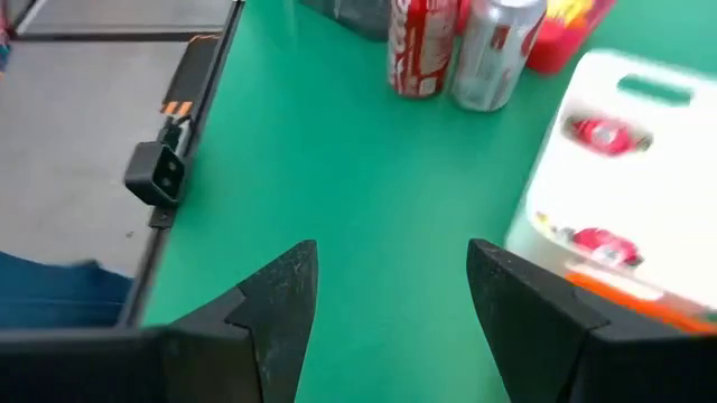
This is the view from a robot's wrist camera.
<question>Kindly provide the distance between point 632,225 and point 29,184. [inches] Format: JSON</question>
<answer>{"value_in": 75.1}</answer>
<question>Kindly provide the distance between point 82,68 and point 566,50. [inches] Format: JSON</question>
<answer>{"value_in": 85.0}</answer>
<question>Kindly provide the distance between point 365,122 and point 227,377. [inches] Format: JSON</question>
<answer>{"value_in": 14.3}</answer>
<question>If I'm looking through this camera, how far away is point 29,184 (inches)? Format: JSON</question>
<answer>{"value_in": 56.5}</answer>
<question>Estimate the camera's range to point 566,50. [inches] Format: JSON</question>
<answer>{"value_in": 15.1}</answer>
